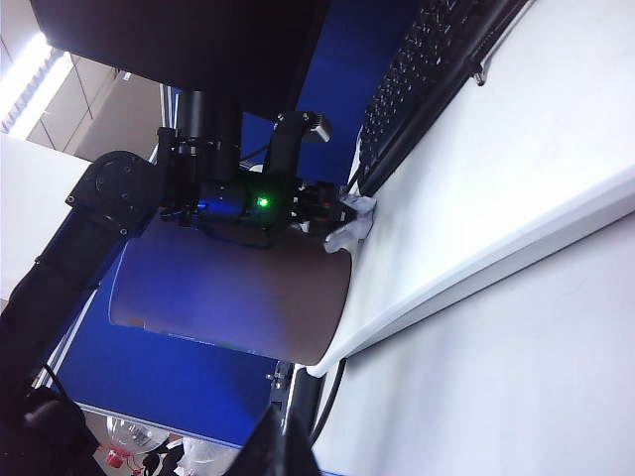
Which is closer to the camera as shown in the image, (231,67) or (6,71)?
(231,67)

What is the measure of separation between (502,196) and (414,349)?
214mm

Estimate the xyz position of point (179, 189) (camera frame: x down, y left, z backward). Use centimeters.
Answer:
(-4.3, 13.3, -41.6)

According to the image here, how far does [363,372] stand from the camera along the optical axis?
0.560 meters

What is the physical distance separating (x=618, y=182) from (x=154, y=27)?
0.550 m

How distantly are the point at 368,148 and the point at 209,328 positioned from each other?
0.296 metres

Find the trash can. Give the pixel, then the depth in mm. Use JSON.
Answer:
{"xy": [229, 289], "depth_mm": 511}

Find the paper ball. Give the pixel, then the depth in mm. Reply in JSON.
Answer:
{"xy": [352, 223], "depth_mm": 526}

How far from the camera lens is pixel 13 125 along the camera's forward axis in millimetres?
3094

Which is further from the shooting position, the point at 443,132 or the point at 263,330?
the point at 263,330

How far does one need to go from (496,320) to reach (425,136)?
0.697 feet

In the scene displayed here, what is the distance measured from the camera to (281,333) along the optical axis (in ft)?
1.759

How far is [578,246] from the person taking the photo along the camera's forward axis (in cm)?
27.3

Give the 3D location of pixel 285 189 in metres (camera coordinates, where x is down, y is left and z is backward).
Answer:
(-0.046, 0.038, -0.448)

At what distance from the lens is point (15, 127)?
3125mm

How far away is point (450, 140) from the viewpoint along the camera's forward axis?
1.277 ft

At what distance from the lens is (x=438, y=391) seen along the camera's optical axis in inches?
14.84

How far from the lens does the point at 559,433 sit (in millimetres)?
244

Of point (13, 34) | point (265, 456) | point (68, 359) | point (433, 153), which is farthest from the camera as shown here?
point (13, 34)
